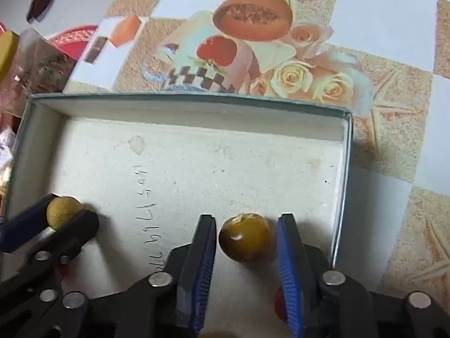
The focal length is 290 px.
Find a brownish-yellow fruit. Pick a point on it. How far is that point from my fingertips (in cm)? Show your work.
Where the fingertips would meet: pixel (247, 231), depth ≈ 12.9 cm
Brownish-yellow fruit: pixel (245, 236), depth ≈ 11.2 cm
Ahead = object depth - fingertip depth = 11.2 - 12.9 = -1.7 cm
Right of the fingertips ≈ -0.1 cm
Down from the fingertips ≈ -0.3 cm
Straight-line distance = sqrt(ahead^2 + right^2 + down^2) = sqrt((-1.7)^2 + (-0.1)^2 + (-0.3)^2) = 1.7 cm
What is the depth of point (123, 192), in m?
0.16
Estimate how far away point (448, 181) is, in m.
0.12
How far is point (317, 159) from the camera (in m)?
0.14
